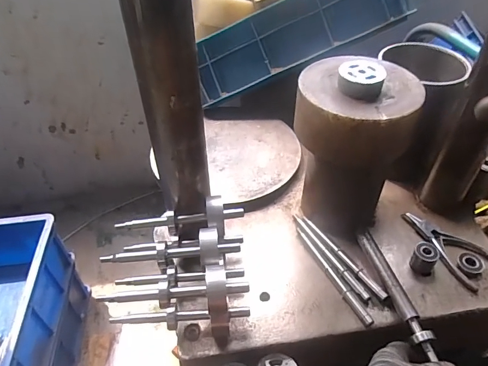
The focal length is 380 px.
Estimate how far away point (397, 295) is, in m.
0.46
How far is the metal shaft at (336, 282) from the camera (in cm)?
51.3
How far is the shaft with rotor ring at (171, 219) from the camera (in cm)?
48.9
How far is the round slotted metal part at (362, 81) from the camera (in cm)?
44.9
